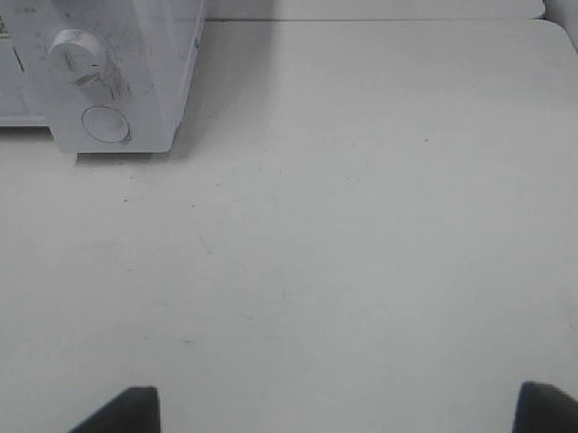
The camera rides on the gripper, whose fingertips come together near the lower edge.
Depth aside, aligning with the microwave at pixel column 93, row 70 needs a move of 16.4 cm to the left and 4.8 cm up.
Getting the fingertips onto the round button at pixel column 107, row 125 requires moving 17.3 cm to the left, 0.5 cm up and 39.5 cm forward.
The microwave lies ahead of the gripper tips, along the gripper axis, by 35.6 cm.
